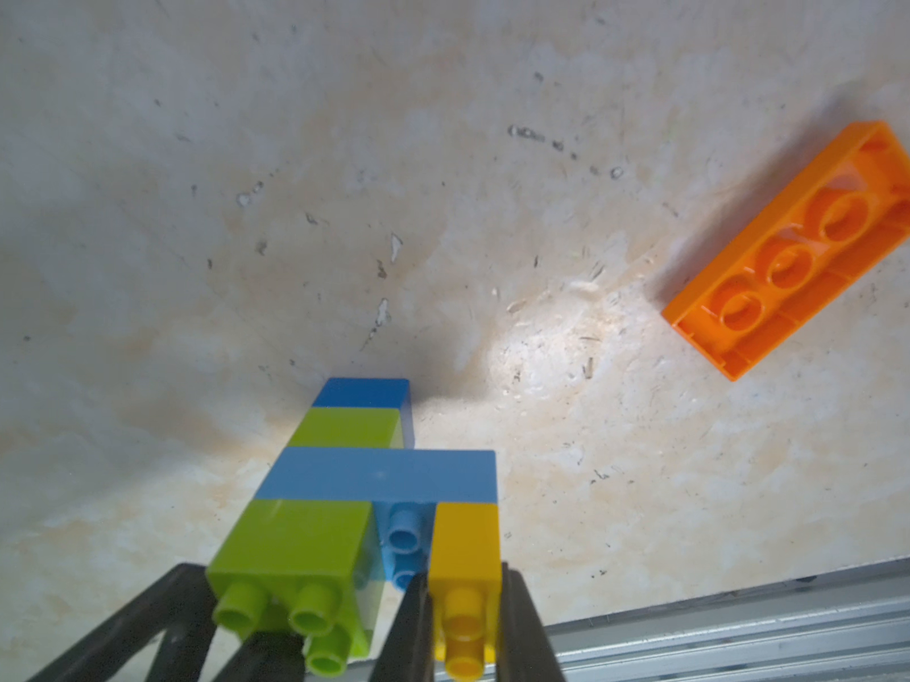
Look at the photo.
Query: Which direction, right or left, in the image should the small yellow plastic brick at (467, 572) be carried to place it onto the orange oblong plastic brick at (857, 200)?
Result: right
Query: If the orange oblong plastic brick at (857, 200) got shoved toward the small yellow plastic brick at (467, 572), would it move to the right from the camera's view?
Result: no
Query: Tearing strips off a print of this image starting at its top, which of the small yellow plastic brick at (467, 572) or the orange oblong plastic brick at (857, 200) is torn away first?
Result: the orange oblong plastic brick
